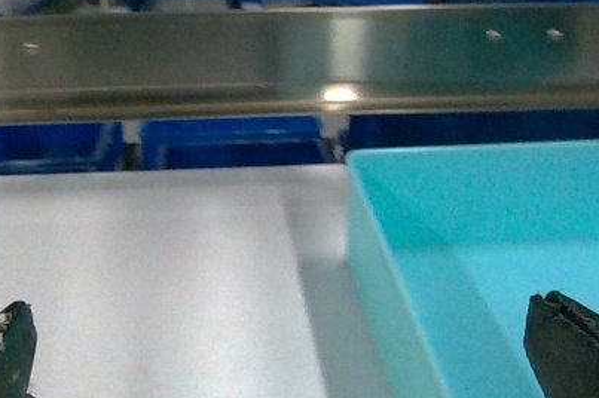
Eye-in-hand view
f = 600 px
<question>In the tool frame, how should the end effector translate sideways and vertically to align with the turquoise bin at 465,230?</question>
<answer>Move 0.192 meters to the right and 0.219 meters down.</answer>
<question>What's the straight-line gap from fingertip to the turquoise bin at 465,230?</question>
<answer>About 0.445 meters straight-line.</answer>
